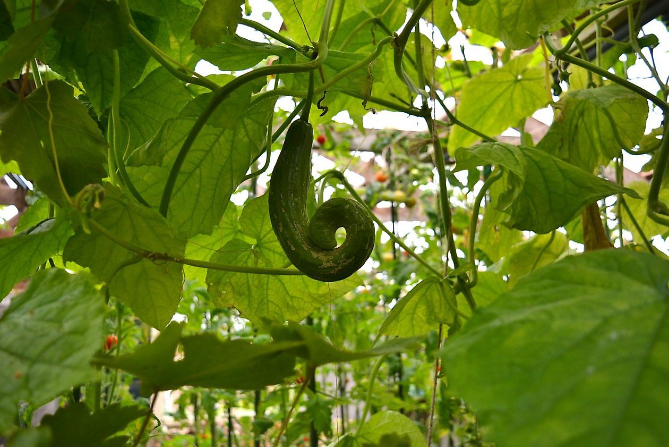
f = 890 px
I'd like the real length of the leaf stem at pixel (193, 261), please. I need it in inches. roughly 7.0 inches
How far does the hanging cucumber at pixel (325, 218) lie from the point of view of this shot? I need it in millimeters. roughly 736 millimeters
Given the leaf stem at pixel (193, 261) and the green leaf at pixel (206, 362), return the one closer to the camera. the green leaf
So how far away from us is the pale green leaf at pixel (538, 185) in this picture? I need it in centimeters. roughly 83.7 centimeters
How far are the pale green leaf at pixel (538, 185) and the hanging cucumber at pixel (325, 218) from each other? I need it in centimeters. roughly 22.6 centimeters
